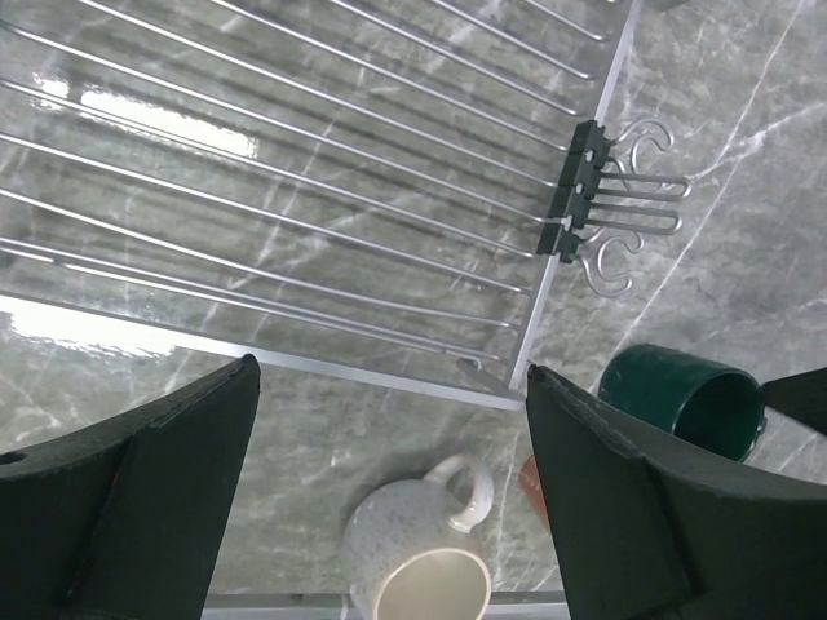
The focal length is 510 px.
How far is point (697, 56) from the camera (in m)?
0.391
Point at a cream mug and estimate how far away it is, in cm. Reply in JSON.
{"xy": [415, 565], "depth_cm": 30.6}
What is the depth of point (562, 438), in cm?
11.3
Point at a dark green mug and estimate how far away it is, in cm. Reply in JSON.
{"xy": [704, 401], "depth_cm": 40.5}
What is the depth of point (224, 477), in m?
0.124
